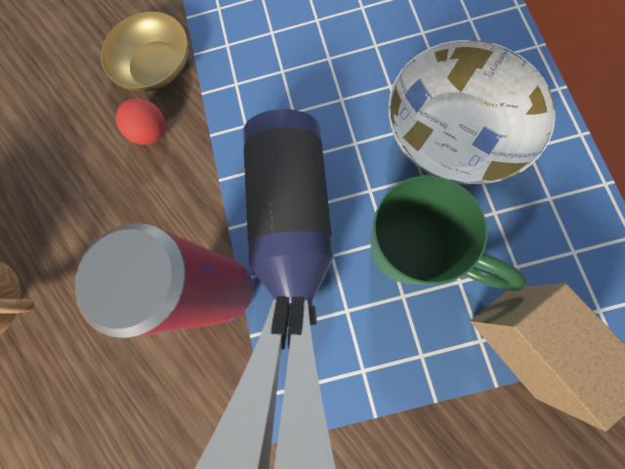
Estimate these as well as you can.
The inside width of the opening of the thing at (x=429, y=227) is 0.068 meters.
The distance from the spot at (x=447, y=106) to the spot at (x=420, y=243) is 0.129 meters.
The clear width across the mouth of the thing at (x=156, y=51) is 0.083 meters.
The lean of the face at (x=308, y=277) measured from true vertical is 44 deg.
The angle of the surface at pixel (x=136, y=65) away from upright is 90 deg.
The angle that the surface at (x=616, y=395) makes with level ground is 0 deg.
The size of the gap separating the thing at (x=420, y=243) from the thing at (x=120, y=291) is 0.098 meters.
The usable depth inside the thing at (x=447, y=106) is 0.031 meters.
